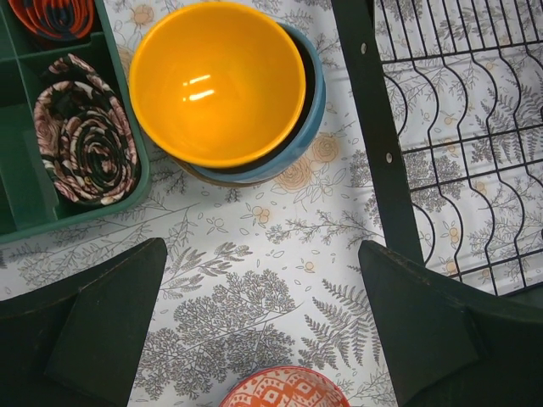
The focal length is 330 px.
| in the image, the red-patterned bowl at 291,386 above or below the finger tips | below |
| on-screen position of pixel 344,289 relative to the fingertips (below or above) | below |
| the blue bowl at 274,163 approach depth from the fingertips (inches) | 2.8 |
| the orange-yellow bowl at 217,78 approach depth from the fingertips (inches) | 5.5 |
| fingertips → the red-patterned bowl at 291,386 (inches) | 7.9 |
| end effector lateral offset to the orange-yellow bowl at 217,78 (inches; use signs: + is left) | 1.3 |
